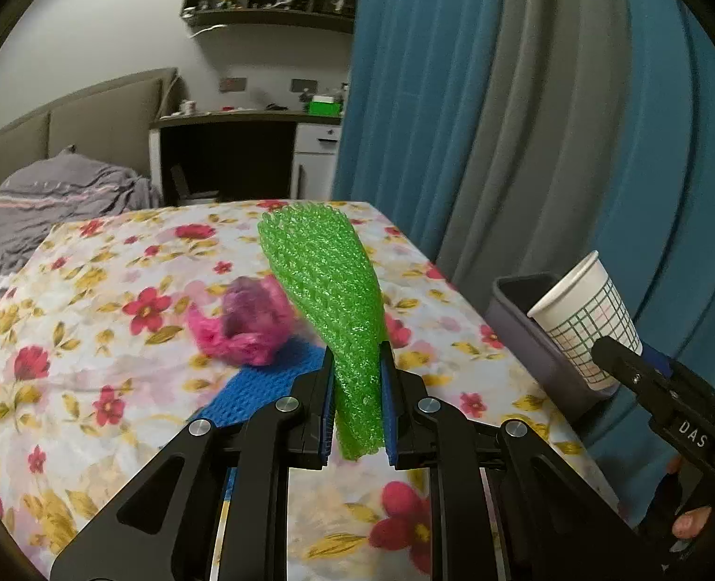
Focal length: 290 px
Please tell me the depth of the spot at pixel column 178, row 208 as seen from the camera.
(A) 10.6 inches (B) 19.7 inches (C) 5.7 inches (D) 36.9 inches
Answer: B
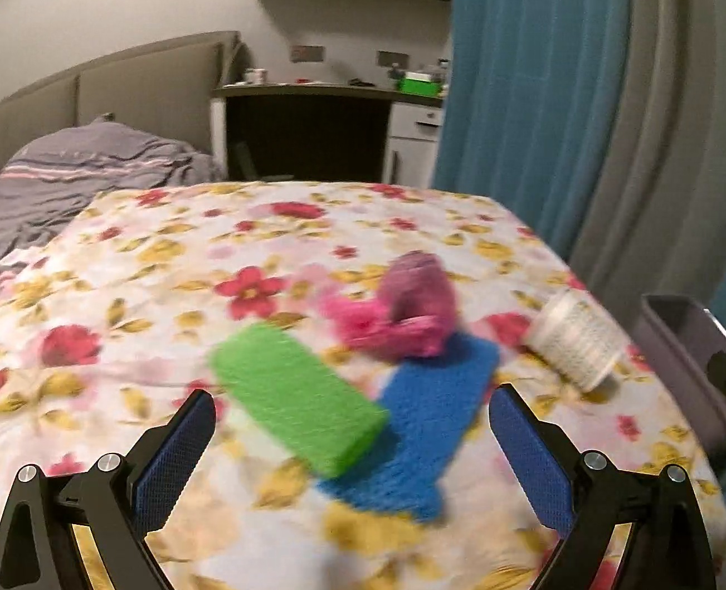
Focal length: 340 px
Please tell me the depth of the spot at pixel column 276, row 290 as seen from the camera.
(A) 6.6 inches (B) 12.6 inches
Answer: B
